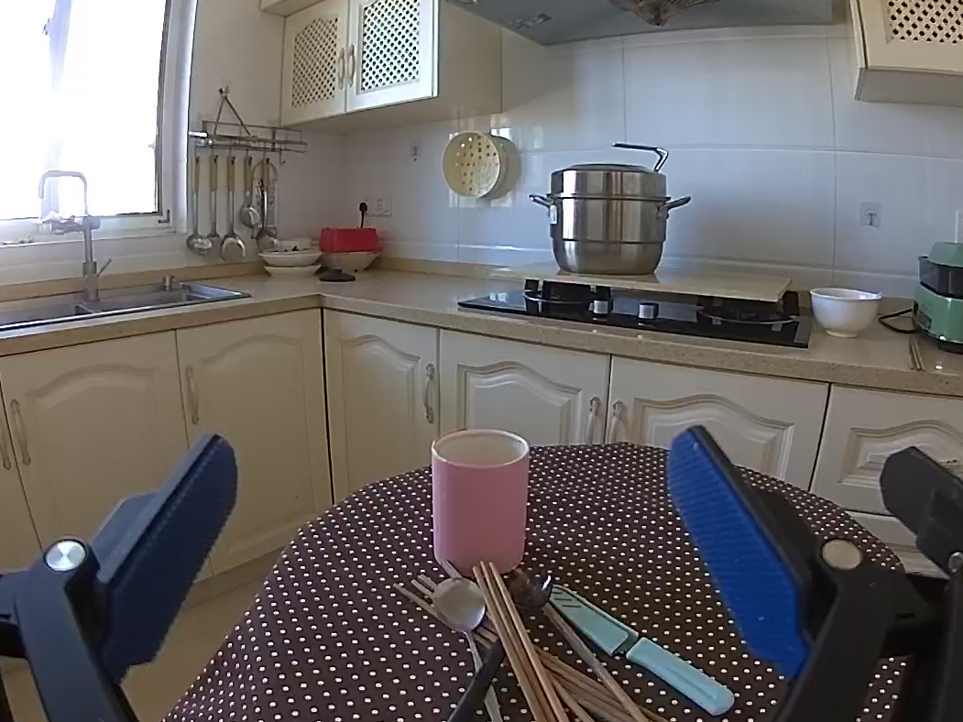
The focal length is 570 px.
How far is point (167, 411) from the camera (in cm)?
116.0
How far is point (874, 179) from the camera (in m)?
1.108
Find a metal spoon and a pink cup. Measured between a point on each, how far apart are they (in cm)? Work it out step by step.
Metal spoon: at (234, 241), depth ≈ 187.1 cm
Pink cup: at (478, 468), depth ≈ 42.6 cm
Difference in the image plane ≈ 82.9 cm
Depth difference = 187.1 − 42.6 = 144.5 cm
Distance = √(difference in the image plane² + depth difference²) = √(82.9² + 144.5²) = 166.6 cm
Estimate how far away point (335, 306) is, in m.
1.482
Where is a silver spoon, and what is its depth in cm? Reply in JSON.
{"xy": [457, 600], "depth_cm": 37.6}
